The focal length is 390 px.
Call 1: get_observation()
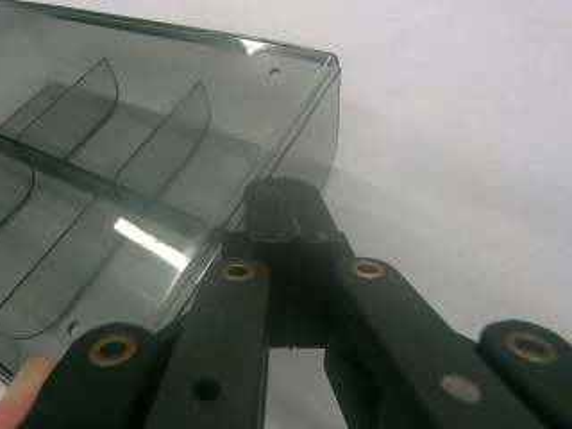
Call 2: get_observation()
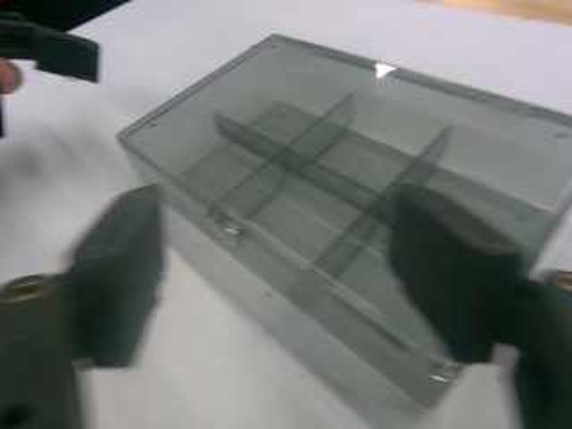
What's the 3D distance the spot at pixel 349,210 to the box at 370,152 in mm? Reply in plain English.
A straight line from the spot at pixel 349,210 to the box at 370,152 would be 50 millimetres long.

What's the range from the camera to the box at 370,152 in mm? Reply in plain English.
The range from the camera to the box at 370,152 is 236 millimetres.

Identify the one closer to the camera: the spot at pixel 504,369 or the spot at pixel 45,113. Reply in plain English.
Looking at the spot at pixel 504,369 and the spot at pixel 45,113, what sits nearer the lens is the spot at pixel 504,369.

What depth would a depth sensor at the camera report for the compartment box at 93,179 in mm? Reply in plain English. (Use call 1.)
The camera depth at the compartment box at 93,179 is 166 millimetres.

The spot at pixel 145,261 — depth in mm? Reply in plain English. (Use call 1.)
The spot at pixel 145,261 appears at a camera distance of 132 millimetres.

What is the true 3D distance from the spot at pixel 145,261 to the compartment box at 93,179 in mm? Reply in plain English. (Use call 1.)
Straight-line distance, the spot at pixel 145,261 to the compartment box at 93,179: 60 millimetres.

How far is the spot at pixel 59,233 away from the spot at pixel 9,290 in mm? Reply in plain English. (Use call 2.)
A string stretched from the spot at pixel 59,233 to the spot at pixel 9,290 would measure 182 millimetres.

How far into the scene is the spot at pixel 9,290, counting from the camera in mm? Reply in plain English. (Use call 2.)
The z-distance from the camera to the spot at pixel 9,290 is 62 millimetres.

